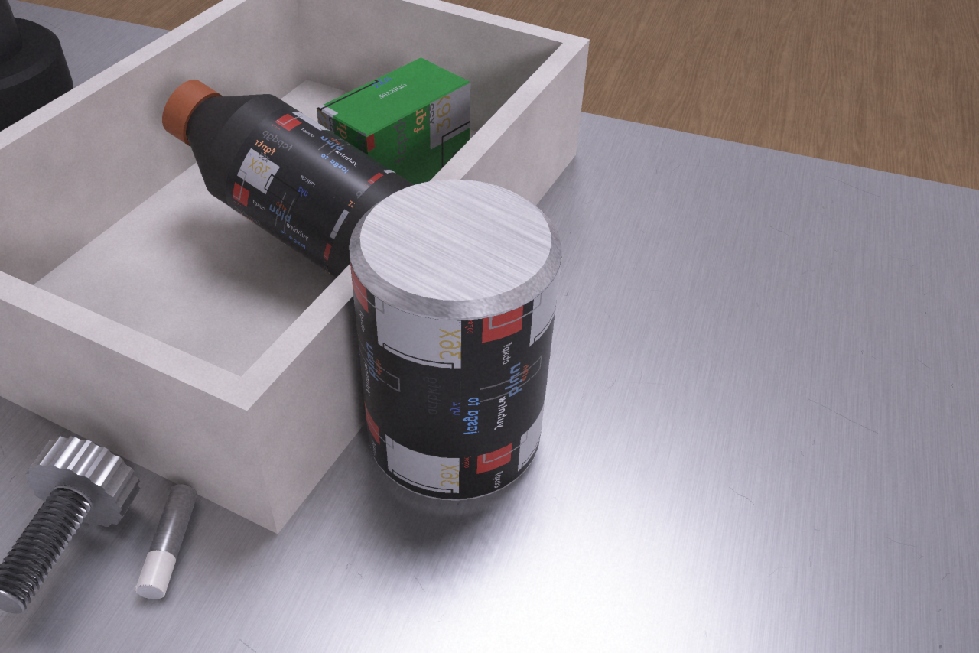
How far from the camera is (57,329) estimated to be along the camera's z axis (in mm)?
320

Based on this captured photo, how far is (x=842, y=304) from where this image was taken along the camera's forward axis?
451 millimetres

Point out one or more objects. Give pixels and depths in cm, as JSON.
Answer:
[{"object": "bolt", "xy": [70, 500], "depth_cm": 32.4}, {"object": "can", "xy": [454, 333], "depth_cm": 28.7}]

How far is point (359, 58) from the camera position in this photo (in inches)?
21.81

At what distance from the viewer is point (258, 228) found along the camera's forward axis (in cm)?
47.4

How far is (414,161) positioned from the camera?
1.536ft

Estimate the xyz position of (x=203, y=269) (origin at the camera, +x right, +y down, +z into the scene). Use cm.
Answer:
(-14.5, -2.9, 44.9)

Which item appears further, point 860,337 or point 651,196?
point 651,196

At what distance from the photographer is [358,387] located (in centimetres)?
36.7

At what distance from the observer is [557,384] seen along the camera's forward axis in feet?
1.330

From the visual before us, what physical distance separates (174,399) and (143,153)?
0.214 meters

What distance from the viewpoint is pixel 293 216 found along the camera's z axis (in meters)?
0.404

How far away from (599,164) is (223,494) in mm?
300

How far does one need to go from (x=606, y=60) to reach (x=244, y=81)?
1.750 meters

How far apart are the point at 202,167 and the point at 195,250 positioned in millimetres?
58

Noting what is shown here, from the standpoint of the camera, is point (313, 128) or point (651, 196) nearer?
point (313, 128)

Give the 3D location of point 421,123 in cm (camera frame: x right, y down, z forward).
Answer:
(-3.5, -10.5, 45.6)
